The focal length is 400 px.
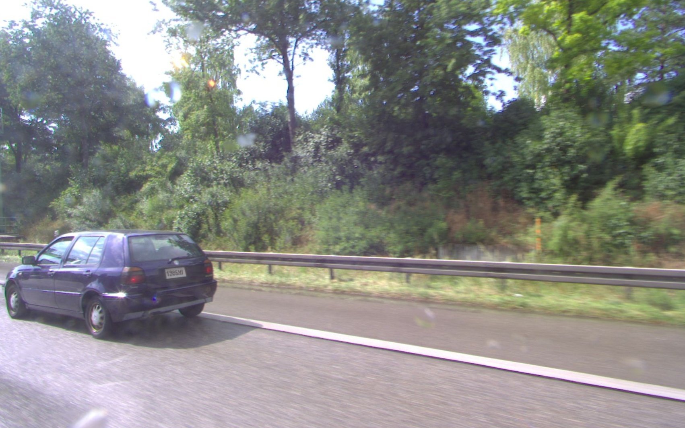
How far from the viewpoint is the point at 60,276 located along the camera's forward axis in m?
5.67

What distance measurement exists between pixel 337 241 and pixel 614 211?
296 inches

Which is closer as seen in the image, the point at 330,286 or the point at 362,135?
the point at 330,286

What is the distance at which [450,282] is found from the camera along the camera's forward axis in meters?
9.98

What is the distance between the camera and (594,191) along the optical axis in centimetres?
1082

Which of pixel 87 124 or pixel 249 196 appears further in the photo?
pixel 87 124

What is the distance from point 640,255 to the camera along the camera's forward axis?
887cm

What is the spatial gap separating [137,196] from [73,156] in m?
11.9

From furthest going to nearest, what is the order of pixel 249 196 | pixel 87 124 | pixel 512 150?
pixel 87 124
pixel 249 196
pixel 512 150

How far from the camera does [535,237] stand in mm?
9959

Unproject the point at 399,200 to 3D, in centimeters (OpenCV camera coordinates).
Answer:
(200, -46, 1399)

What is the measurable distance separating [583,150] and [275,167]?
43.6ft

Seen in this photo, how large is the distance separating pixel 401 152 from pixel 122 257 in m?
11.3

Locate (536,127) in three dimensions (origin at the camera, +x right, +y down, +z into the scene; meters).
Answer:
(5.83, -2.51, 11.93)

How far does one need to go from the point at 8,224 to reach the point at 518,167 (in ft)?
97.5

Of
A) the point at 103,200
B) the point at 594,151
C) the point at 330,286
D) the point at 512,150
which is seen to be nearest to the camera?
the point at 330,286

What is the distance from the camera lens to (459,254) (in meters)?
11.4

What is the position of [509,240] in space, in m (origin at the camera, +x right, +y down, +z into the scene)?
(4.59, 0.70, 10.87)

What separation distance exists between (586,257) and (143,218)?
19472mm

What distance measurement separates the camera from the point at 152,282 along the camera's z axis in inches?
203

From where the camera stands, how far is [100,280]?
206 inches

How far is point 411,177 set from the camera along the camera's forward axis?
1512 cm

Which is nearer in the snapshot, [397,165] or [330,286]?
[330,286]
